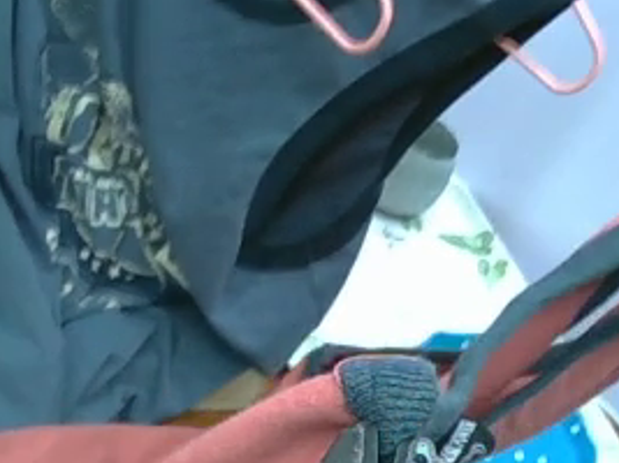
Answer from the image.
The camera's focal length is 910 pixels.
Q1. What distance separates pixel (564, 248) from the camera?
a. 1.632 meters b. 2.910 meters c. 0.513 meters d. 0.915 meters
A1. d

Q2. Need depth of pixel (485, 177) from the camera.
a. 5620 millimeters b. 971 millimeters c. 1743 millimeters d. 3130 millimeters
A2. b

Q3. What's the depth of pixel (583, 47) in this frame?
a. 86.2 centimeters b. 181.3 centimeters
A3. a

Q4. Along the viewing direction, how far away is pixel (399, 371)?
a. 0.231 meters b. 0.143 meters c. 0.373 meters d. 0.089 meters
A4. b

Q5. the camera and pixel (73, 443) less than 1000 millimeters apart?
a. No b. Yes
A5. b

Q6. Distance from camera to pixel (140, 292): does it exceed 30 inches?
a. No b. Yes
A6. a

